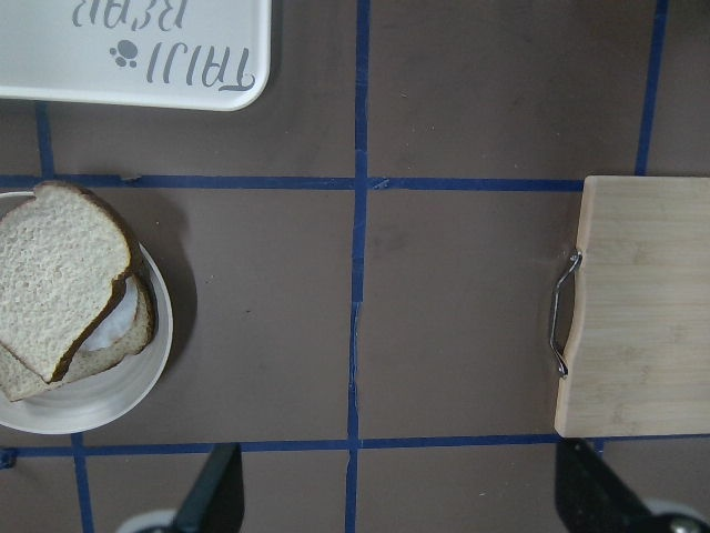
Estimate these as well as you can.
Q: How far is the point at x=421, y=247 from where the picture was taken?
A. 43.8 cm
B. 71.0 cm
A: A
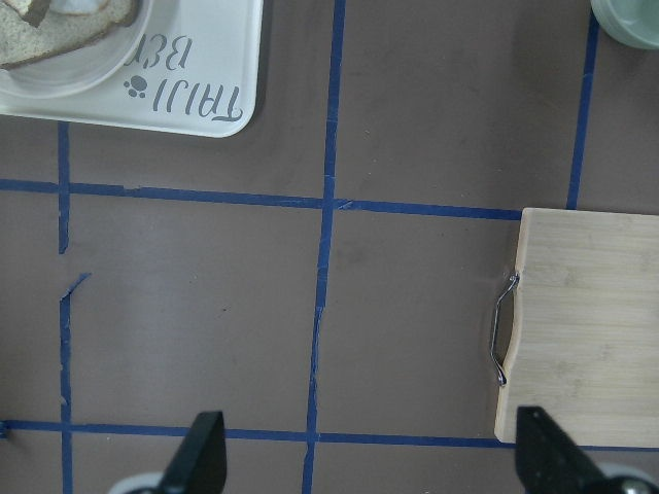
Q: How far is the point at x=274, y=133 from where the picture was taken?
A. 86.6 cm
B. 22.8 cm
C. 44.4 cm
D. 168.9 cm
A: C
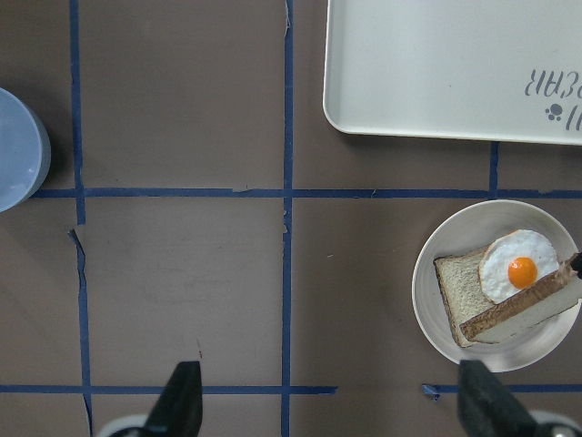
Q: How far is the point at x=271, y=391 from where the picture was taken?
A. 75.3 cm
B. 51.1 cm
A: B
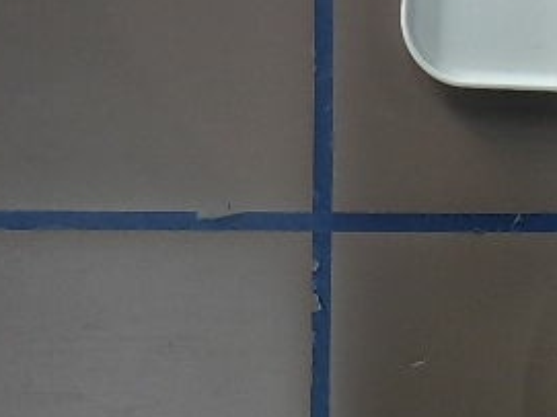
Q: How far is the point at x=525, y=74 from where the picture was taken?
A. 10.9 cm
B. 17.9 cm
C. 48.3 cm
D. 29.4 cm
A: C
